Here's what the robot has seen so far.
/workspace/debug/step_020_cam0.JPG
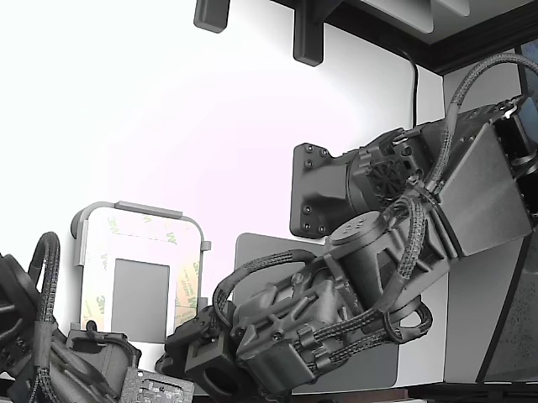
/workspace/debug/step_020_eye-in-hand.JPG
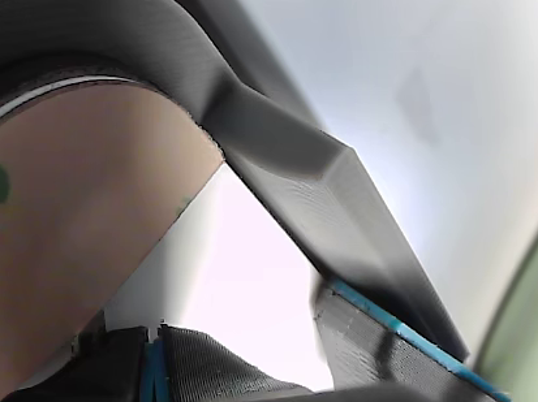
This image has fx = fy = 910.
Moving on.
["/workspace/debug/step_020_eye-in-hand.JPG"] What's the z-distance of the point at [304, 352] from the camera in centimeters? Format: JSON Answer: {"value_cm": 17}
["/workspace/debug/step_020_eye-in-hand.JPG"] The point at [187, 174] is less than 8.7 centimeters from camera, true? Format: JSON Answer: {"value": false}
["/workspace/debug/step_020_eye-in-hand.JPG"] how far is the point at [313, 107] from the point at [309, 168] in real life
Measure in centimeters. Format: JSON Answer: {"value_cm": 20}
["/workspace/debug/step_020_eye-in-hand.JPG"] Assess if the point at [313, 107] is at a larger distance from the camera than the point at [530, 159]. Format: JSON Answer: {"value": false}
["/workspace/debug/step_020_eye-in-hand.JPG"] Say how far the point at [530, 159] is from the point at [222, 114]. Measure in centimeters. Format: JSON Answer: {"value_cm": 38}
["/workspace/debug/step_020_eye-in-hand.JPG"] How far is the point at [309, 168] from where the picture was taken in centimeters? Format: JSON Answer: {"value_cm": 12}
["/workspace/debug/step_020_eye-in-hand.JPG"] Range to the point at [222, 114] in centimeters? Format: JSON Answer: {"value_cm": 13}
